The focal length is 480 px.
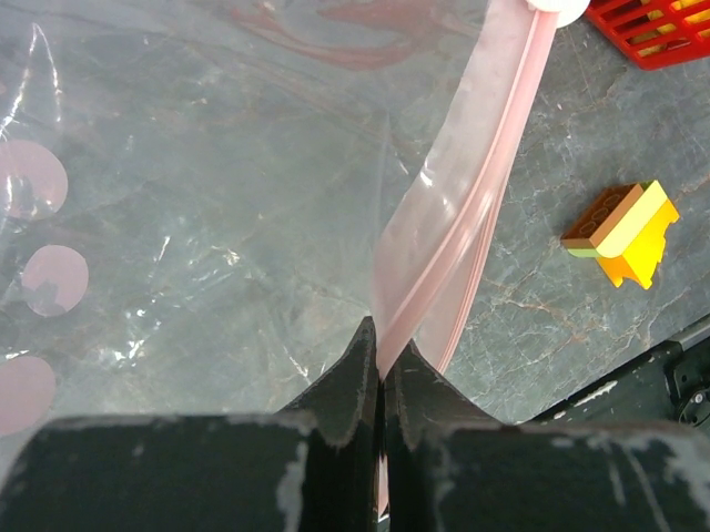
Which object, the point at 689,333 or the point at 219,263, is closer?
the point at 219,263

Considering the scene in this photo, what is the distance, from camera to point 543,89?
35.4 cm

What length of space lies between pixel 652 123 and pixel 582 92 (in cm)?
7.7

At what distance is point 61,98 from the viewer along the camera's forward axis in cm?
27.0

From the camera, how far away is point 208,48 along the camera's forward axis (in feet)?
0.948

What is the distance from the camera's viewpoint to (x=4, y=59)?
10.32 inches

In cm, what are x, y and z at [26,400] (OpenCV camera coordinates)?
(-17.6, 7.3, 26.9)

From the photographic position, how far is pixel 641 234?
0.344m

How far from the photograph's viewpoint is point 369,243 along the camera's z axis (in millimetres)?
319

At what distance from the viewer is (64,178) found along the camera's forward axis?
27.1cm

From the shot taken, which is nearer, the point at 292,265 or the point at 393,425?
the point at 393,425

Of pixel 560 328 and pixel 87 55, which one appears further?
pixel 560 328

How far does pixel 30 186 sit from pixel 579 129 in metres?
0.369

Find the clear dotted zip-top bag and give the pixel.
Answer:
(133, 222)

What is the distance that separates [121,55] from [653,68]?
0.376m

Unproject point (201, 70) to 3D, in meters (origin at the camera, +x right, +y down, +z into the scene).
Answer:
(-0.090, -0.115, 0.288)

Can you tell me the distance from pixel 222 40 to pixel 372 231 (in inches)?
5.76

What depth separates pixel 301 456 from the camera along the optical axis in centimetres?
3.3
